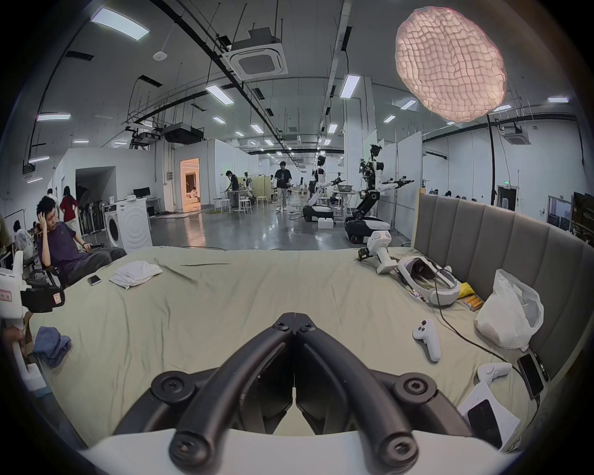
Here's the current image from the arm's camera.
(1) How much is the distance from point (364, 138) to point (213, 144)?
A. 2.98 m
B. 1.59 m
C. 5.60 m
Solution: C
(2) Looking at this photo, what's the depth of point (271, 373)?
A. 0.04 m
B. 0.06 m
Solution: B
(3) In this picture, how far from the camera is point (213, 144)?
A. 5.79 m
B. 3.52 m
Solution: A
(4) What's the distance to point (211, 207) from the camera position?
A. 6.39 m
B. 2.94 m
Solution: A
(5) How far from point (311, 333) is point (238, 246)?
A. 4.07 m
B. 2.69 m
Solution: B
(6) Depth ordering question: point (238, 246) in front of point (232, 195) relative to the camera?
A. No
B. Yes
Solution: B
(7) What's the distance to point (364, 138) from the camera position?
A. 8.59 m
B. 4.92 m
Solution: B
